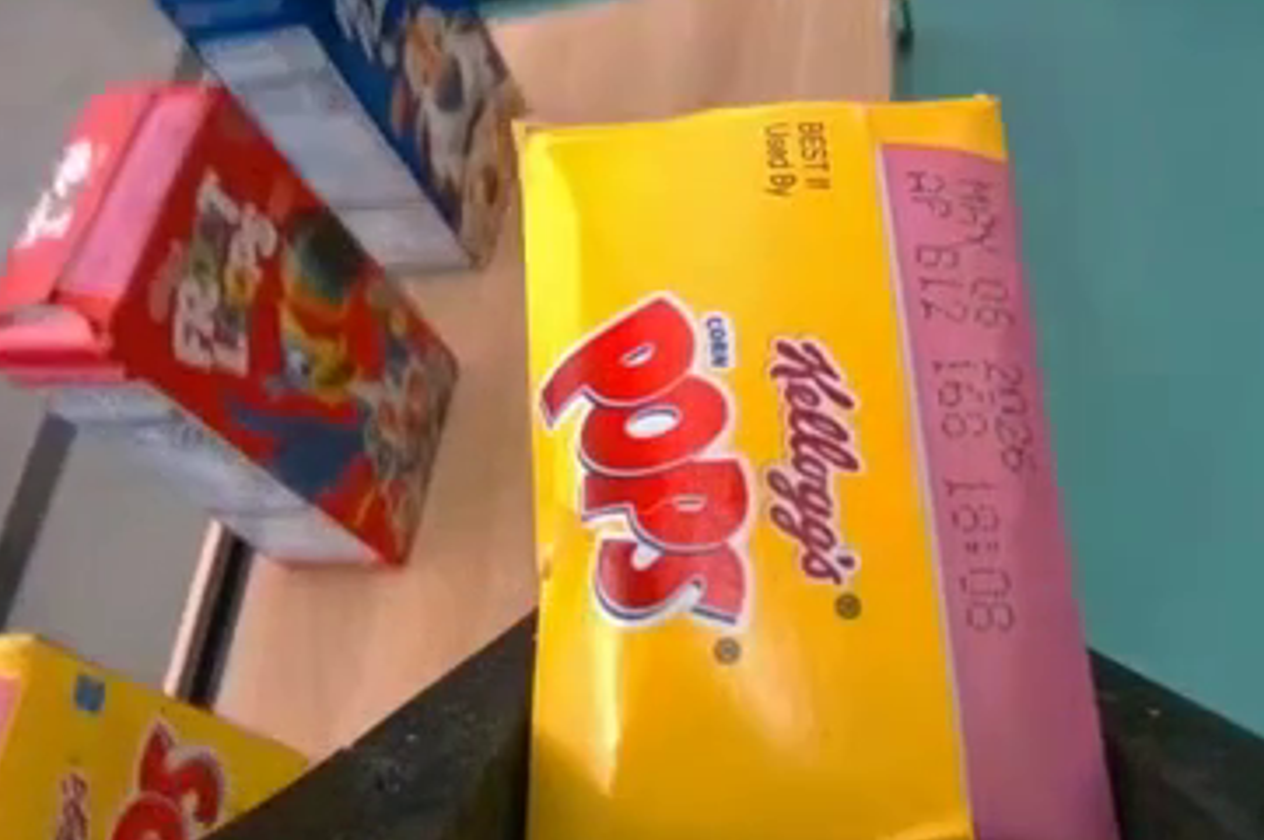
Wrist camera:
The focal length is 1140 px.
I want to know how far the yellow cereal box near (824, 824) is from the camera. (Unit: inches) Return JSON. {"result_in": 2.9}
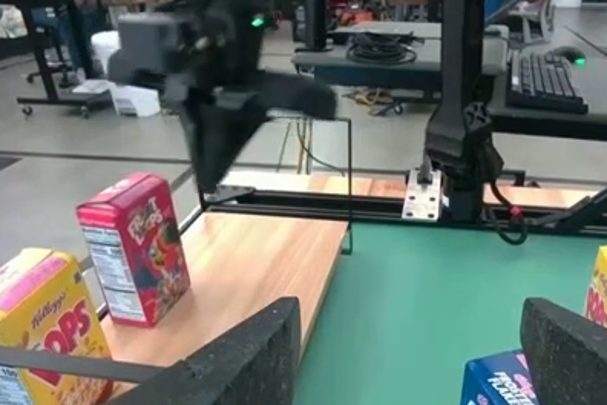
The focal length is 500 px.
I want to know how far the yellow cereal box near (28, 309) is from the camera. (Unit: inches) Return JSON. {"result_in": 11.8}
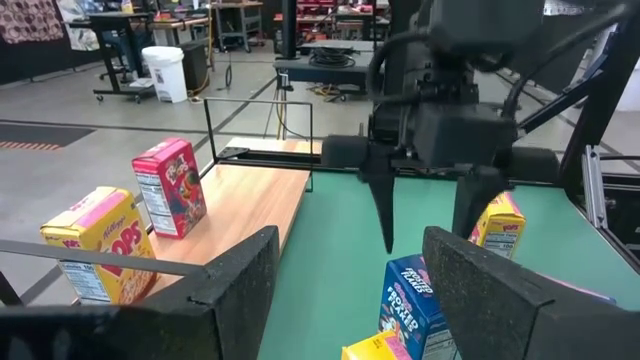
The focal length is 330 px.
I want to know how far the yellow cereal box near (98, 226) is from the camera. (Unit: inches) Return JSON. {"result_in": 11.7}
